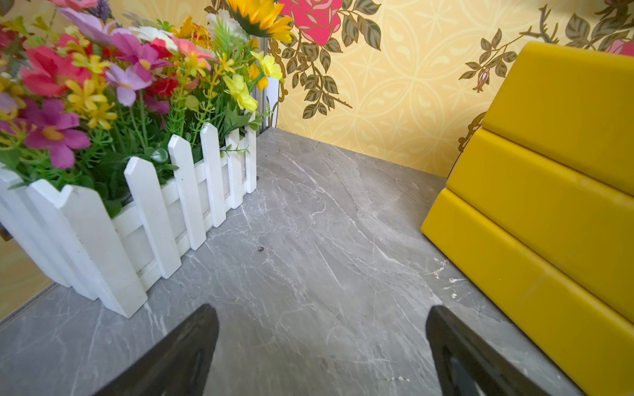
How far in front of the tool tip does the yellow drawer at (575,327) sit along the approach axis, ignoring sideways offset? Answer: Estimated 0.057 meters.
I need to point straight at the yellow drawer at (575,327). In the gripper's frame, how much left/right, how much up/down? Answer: Move 0.221 meters to the right and 0.095 meters down.
